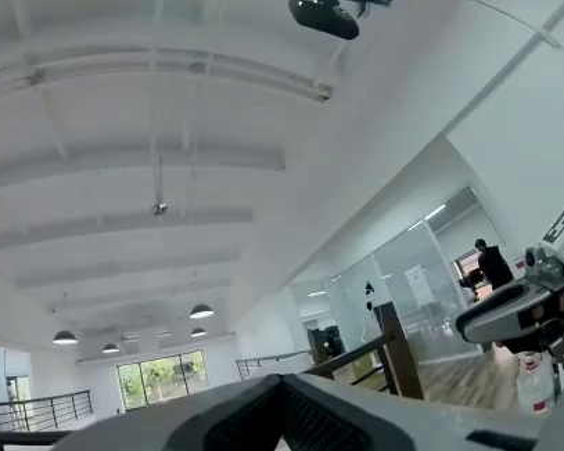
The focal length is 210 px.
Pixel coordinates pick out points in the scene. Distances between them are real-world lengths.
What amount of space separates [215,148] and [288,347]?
12.906ft

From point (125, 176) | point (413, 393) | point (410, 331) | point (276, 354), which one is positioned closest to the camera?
point (413, 393)

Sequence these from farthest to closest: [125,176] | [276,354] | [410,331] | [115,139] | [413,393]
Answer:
[276,354] → [410,331] → [125,176] → [115,139] → [413,393]

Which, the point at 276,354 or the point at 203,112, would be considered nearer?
the point at 203,112

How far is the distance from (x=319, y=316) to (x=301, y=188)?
10.776 ft

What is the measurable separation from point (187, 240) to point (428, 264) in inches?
190.66

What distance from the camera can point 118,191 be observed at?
9.258ft

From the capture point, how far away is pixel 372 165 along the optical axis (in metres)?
1.926

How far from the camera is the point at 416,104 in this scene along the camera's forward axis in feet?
4.877

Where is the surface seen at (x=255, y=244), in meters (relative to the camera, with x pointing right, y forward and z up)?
(-0.579, 4.575, -0.402)

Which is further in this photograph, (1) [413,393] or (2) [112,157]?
(2) [112,157]

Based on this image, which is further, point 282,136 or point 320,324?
point 320,324

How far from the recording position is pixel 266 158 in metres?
3.231

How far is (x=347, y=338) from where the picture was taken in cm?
435.7

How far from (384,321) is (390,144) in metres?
1.640

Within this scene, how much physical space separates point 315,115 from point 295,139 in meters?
0.453

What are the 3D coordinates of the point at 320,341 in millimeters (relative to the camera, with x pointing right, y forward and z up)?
(614, 2841, -1751)

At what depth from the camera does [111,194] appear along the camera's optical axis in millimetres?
2795

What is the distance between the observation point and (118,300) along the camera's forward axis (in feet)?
15.468

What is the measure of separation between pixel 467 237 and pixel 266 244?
5.992 meters

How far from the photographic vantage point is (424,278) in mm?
3281

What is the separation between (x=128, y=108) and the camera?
1.963 meters

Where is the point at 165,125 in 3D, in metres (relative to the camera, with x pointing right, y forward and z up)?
(-1.381, 2.331, 1.278)
